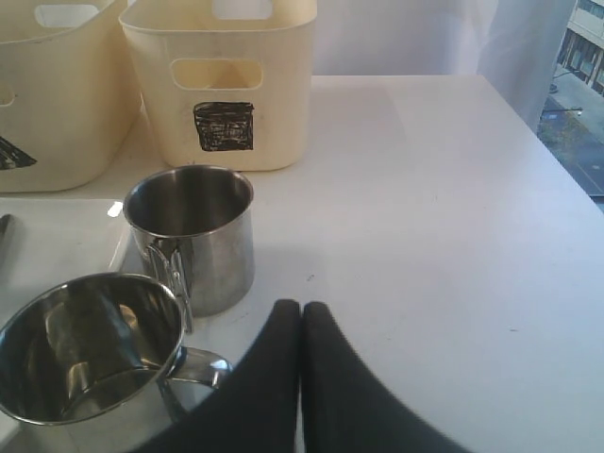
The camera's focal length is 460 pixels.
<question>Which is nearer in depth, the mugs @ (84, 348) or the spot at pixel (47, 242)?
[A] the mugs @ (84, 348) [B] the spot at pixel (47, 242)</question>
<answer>A</answer>
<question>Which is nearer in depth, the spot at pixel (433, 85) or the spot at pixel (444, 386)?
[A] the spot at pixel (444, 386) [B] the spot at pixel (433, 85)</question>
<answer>A</answer>
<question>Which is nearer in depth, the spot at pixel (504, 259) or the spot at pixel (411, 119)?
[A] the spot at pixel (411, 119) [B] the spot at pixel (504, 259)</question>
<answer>B</answer>
